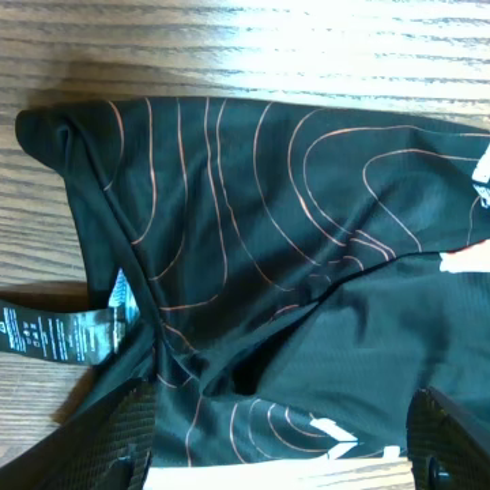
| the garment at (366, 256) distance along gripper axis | 9.1 centimetres |
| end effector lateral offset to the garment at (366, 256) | Right by 3.4 centimetres |
